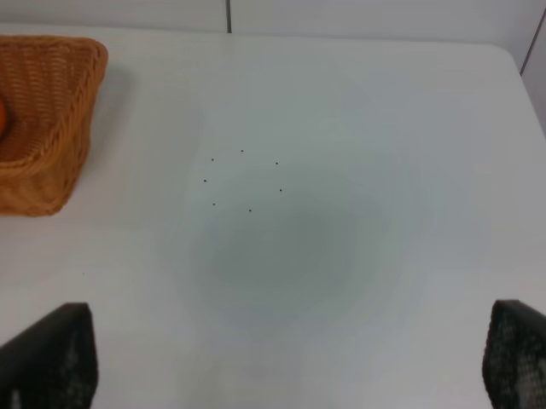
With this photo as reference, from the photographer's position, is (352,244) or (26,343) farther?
(352,244)

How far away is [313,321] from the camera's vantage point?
1.363 feet

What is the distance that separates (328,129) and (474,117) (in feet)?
0.546

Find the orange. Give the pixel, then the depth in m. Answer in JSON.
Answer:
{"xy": [2, 119], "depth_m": 0.545}

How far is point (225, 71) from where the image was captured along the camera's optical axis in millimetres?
642

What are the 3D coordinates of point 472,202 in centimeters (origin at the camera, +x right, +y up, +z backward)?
(18.8, 0.3, -50.0)

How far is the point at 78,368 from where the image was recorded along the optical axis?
10.3cm

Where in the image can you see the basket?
[47, 128]

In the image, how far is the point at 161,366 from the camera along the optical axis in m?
0.391

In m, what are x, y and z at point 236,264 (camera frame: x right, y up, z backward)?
(-0.033, -0.052, -0.451)

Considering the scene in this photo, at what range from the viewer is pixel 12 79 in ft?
1.805

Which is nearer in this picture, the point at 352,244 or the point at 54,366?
the point at 54,366

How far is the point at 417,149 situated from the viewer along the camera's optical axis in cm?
54.9

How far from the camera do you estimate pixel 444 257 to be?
1.501ft

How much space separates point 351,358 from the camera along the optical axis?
15.57 inches

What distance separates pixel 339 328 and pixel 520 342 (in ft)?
1.047

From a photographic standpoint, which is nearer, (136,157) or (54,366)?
(54,366)

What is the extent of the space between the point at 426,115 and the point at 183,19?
1.125 feet

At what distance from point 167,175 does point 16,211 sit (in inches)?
5.49
